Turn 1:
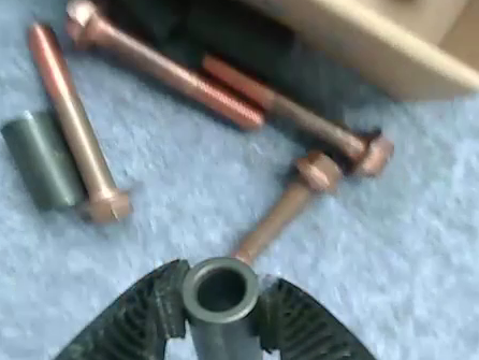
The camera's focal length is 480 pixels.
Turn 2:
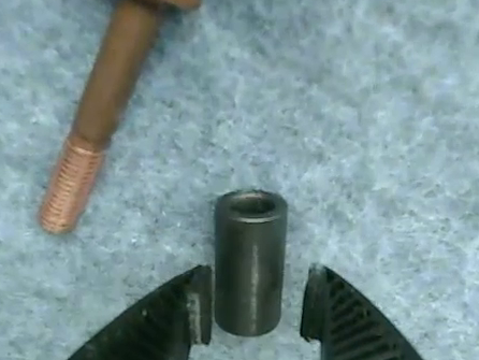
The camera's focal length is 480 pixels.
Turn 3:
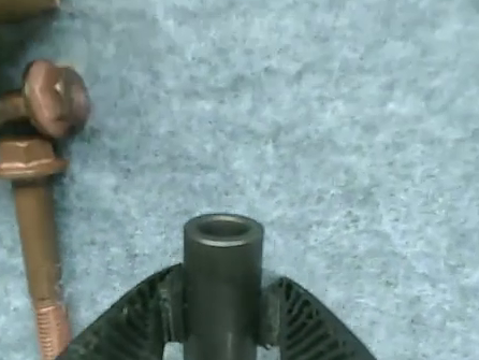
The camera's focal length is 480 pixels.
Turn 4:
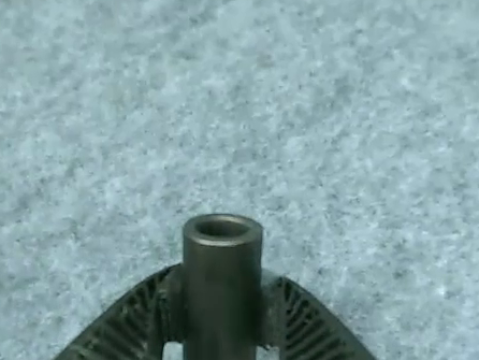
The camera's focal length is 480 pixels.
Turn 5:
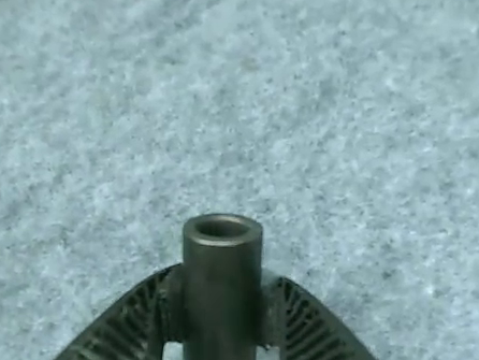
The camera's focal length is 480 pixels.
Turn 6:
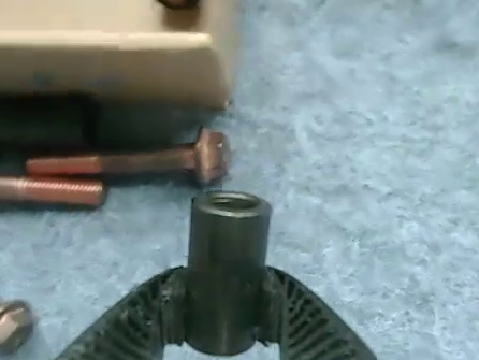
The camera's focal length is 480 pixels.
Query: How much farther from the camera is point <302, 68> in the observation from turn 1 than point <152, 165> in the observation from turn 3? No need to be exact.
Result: 3 cm
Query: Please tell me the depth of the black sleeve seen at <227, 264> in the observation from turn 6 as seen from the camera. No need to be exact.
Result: 10 cm
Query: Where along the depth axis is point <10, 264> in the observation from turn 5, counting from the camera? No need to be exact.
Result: 15 cm
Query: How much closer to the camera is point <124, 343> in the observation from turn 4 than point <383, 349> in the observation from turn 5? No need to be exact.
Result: 4 cm
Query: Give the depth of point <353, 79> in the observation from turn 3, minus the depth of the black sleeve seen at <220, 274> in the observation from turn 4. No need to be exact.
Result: 3 cm
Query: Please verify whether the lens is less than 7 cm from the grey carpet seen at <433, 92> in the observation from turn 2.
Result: Nope
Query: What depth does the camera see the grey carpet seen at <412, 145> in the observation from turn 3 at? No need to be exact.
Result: 13 cm
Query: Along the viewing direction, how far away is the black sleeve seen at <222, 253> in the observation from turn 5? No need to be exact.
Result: 10 cm
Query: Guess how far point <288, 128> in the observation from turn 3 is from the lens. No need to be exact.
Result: 13 cm
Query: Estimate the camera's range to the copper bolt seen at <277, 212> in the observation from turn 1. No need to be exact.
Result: 17 cm
